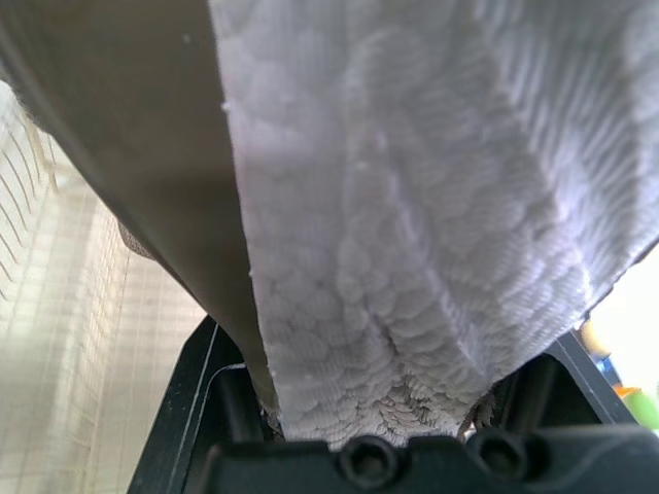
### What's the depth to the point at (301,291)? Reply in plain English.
6.4 cm or so.

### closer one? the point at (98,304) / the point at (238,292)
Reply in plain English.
The point at (238,292) is closer to the camera.

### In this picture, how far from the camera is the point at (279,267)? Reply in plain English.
I'd say 6.4 cm.

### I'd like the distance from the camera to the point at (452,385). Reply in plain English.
Depth: 6.8 cm.

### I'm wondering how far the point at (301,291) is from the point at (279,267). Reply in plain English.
Estimated: 0.5 cm.

